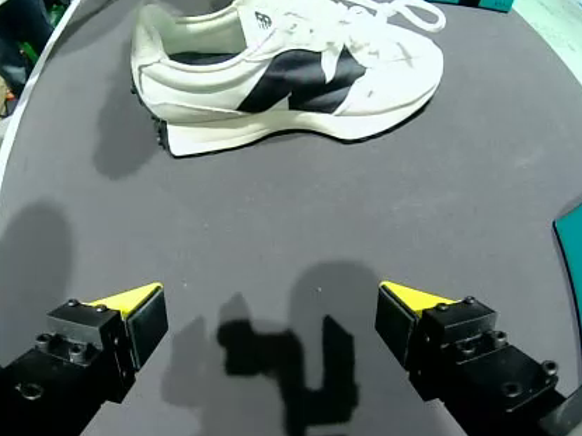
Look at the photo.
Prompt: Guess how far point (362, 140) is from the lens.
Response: about 26cm

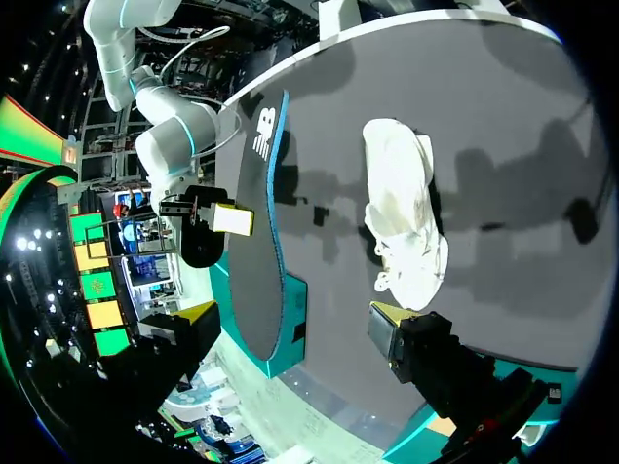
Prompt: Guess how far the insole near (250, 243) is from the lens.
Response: about 18cm

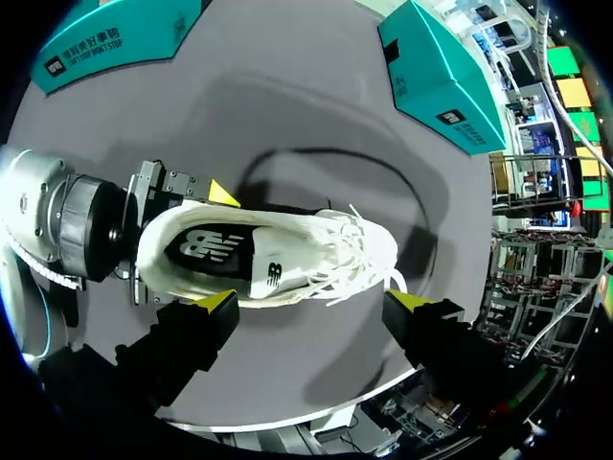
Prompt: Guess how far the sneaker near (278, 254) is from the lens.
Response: about 14cm

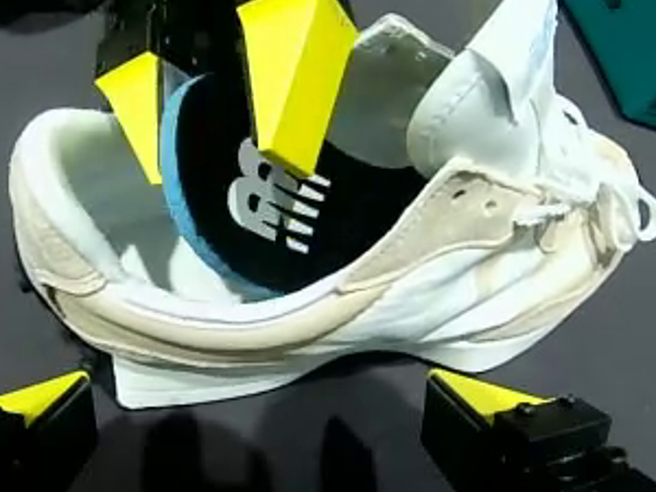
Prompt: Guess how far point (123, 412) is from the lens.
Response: about 17cm

